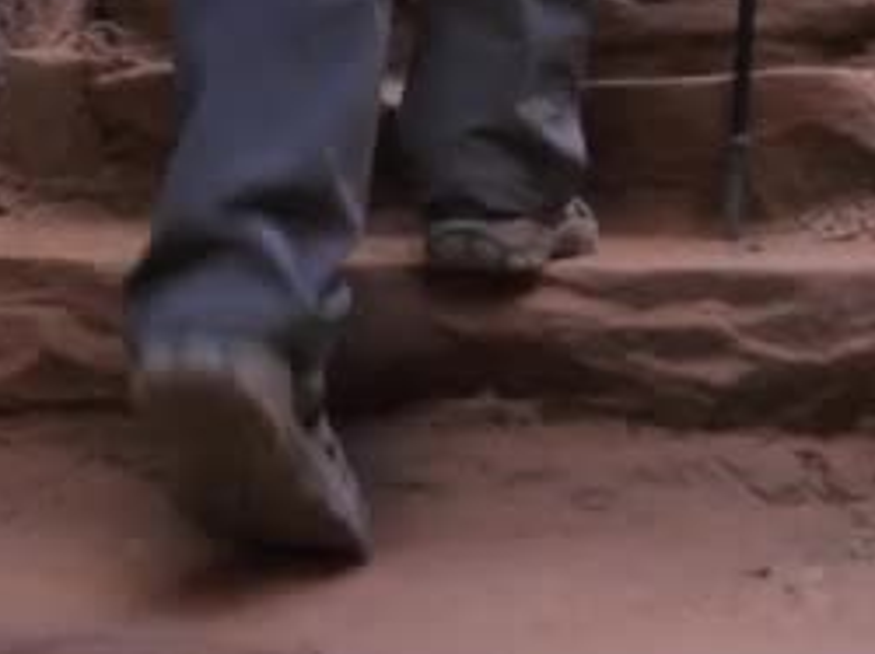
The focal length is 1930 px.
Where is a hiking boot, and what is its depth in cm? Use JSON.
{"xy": [250, 449], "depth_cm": 151.8}
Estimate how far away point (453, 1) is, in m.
1.933
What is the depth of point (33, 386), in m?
1.932
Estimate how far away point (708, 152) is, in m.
2.228
